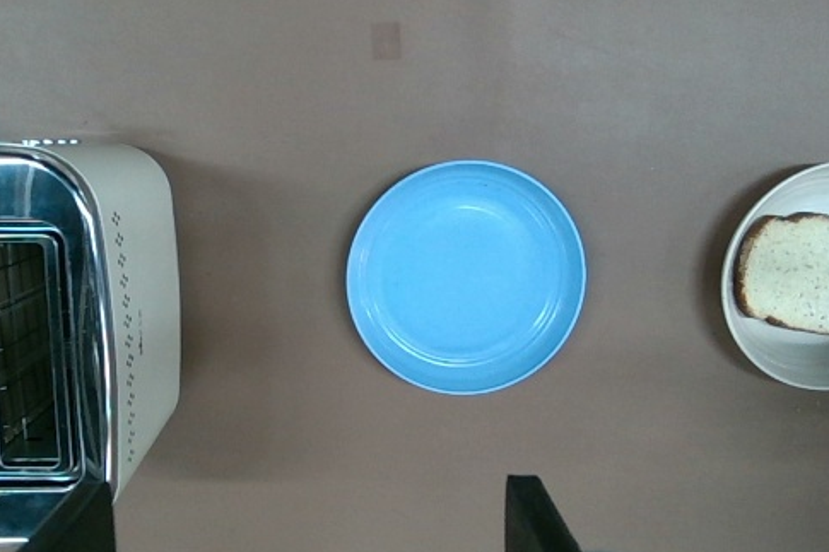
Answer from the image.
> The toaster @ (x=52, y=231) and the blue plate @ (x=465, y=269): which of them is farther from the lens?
The blue plate.
